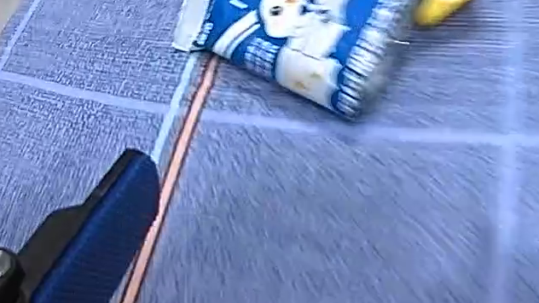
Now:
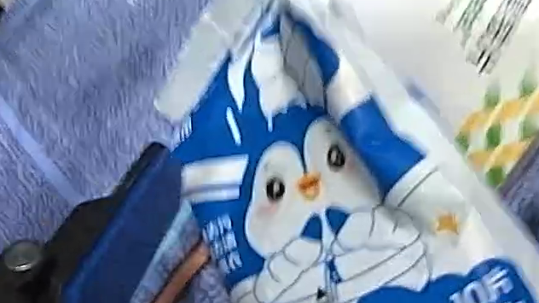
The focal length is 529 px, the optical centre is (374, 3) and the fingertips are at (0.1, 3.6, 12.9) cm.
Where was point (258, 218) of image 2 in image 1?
[273, 26]
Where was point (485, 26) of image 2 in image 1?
out of view
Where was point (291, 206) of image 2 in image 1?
[288, 10]
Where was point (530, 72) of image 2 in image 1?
out of view
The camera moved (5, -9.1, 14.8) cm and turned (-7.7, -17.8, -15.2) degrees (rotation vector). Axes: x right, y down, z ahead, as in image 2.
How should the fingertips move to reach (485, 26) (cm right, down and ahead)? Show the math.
Match in image 1: out of view, so can't triangulate
Depth: about 13.1 cm
Right of the camera = (x - centre x) * depth / focal length = (485 - 374) * 13.1 / 529 = 2.7 cm
Down from the camera = (y - centre y) * depth / focal length = (26 - 3) * 13.1 / 529 = 0.6 cm
Offset = (right, down, depth) - fingertips = (2.7, 0.6, 13.1) - (0.1, 3.6, 12.9) = (2.6, -3.0, 0.2) cm
Would closing now pinch that exact spot? no
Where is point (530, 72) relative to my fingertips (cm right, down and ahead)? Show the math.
Match in image 1: out of view, so can't triangulate
Depth: about 12.4 cm
Right of the camera: about 3.8 cm
Down from the camera: about 1.7 cm
Offset = (right, down, depth) - fingertips = (3.8, 1.7, 12.4) - (0.1, 3.6, 12.9) = (3.7, -1.9, -0.5) cm
Would closing now pinch that exact spot? no
